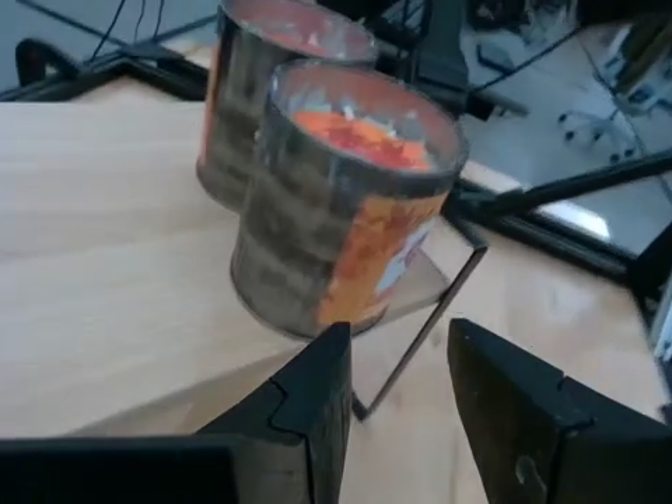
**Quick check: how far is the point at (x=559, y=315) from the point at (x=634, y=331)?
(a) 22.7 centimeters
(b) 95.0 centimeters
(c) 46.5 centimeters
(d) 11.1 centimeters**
(d)

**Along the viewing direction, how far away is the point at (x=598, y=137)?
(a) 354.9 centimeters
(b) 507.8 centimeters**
(a)

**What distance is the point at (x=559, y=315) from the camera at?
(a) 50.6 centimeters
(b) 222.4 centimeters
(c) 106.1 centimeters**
(a)

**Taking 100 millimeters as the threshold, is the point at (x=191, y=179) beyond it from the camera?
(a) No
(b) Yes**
(b)

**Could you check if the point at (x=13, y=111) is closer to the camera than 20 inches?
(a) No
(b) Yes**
(b)

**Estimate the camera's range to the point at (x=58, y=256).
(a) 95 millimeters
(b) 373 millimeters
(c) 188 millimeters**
(c)

